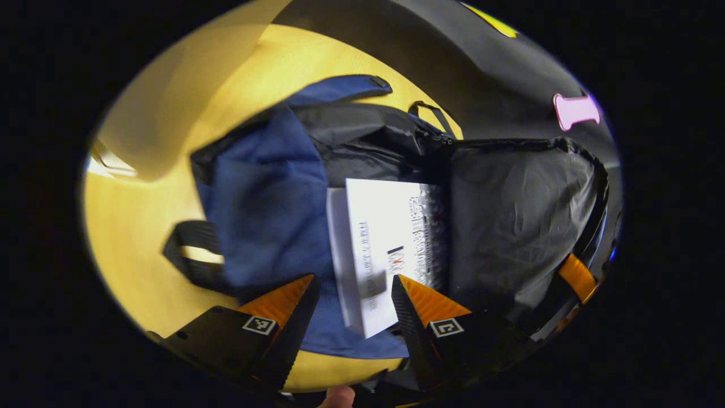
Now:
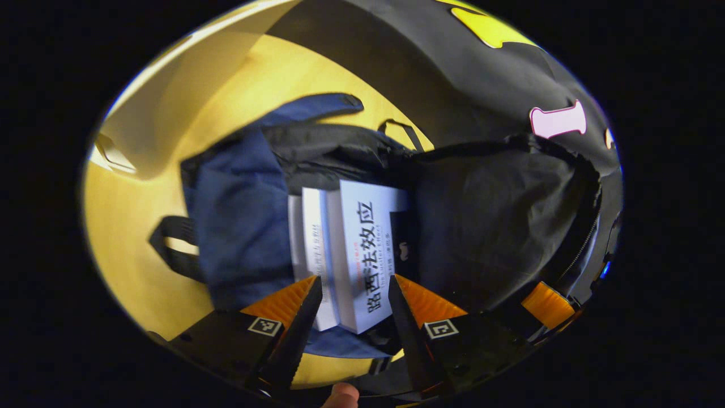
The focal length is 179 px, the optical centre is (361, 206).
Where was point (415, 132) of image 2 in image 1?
[443, 116]
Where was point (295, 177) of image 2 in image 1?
[333, 164]
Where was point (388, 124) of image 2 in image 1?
[419, 107]
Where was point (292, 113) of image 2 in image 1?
[319, 94]
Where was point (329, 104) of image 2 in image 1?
[357, 85]
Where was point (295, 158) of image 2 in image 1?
[334, 141]
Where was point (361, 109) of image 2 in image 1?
[390, 90]
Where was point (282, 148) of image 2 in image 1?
[318, 129]
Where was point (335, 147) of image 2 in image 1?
[378, 128]
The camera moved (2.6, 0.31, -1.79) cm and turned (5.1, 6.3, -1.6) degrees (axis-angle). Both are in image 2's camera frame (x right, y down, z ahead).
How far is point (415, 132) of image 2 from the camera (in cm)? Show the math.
In image 1: (443, 116)
Lens distortion: too large to triangulate
Estimated depth ~ 42.8 cm
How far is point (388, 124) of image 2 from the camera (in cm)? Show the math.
In image 1: (419, 107)
Lens distortion: too large to triangulate
Estimated depth ~ 34.5 cm
